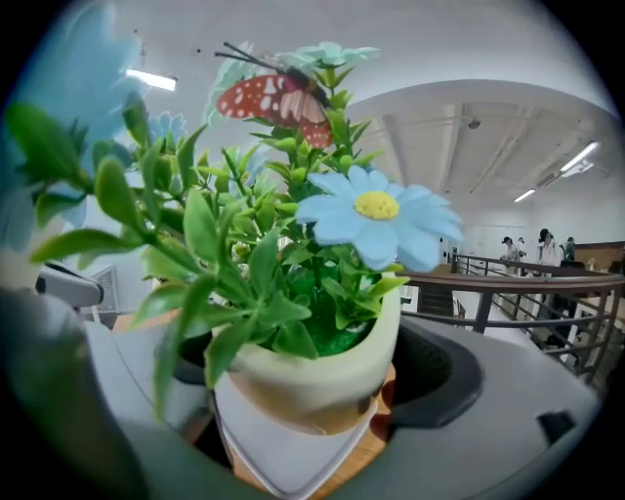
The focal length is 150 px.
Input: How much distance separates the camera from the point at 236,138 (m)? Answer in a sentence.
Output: The camera is 2.25m from the point at 236,138.
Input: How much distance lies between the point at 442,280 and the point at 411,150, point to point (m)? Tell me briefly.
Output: About 4.55m, straight-line.
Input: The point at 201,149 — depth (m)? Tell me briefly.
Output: About 2.21m from the camera.
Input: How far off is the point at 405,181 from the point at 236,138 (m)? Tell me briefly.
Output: Around 5.97m.
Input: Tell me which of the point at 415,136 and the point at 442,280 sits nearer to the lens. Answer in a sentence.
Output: The point at 442,280 is in front.
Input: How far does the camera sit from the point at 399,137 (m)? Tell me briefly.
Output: Around 2.91m.
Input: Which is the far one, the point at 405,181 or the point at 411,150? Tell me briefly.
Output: The point at 405,181.
